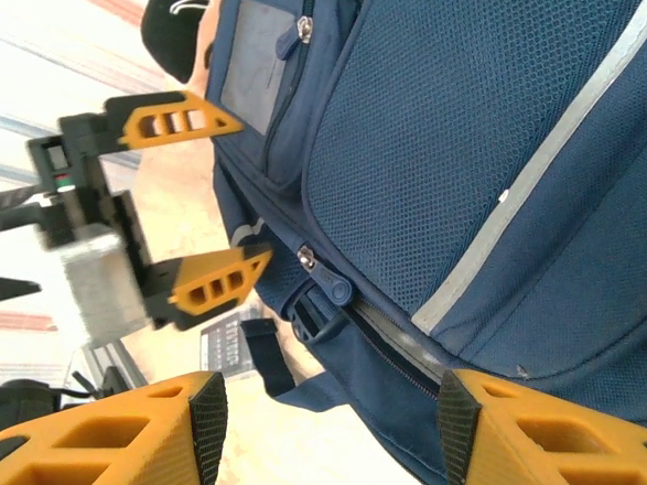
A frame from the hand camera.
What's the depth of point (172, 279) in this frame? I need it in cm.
Roughly 23.7 cm.
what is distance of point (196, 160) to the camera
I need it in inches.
It's about 20.2 in away.
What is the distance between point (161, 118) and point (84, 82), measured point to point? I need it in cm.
It comes to 56.5 cm.
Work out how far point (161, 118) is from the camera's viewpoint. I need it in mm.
Looks like 200 mm.
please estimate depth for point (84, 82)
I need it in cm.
Approximately 65.1 cm.
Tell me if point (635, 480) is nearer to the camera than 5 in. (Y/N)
Y
